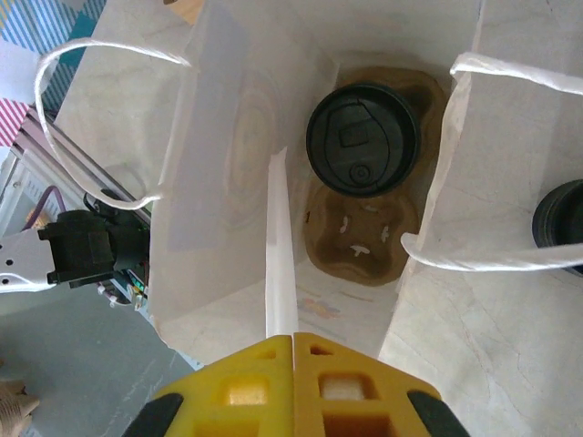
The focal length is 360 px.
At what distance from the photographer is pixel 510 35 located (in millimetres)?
348

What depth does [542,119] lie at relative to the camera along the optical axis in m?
0.342

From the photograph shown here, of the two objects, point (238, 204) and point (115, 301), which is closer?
point (238, 204)

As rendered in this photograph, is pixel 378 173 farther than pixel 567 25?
No

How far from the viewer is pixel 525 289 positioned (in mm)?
353

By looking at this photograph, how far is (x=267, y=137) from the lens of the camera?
27.1 cm

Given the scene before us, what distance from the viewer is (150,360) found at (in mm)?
532

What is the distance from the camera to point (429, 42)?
0.884 ft

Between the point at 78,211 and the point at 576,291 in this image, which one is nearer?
the point at 576,291

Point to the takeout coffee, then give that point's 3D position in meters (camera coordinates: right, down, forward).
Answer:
(363, 139), at (0.056, -0.059, 0.265)

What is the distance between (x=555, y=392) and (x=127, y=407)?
56.2 cm

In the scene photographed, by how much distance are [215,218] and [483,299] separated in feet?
0.974

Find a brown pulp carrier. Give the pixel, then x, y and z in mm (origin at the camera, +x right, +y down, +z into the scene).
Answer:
[360, 237], at (83, 20, 406)

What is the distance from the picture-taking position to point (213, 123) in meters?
0.202

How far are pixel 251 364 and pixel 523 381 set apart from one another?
0.398 meters

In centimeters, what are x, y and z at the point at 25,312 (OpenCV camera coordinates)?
(-46.6, 16.5, 63.0)

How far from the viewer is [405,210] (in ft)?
1.250

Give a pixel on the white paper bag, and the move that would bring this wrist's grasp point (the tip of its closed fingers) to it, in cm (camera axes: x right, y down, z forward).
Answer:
(227, 136), offset (-3.8, -8.6, 12.5)

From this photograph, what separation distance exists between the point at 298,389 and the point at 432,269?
0.357m

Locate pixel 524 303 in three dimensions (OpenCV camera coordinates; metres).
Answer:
(0.237, 0.084, 0.354)
